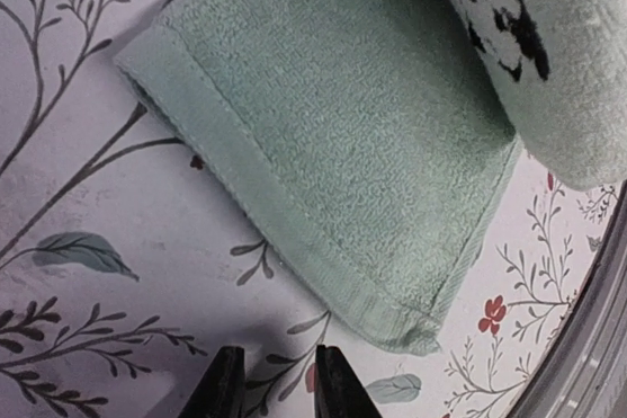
so is the sage-green towel at pixel (319, 71) left of the tool tip or what
True or false?
false

Teleop check — nudging the hand 3 centimetres forward, would it still be short of the sage-green towel at pixel (319, 71)? True or false?
true

Relative to the claw's center line in the wrist camera, how far up or down is the sage-green towel at pixel (319, 71)?
6.6 centimetres up

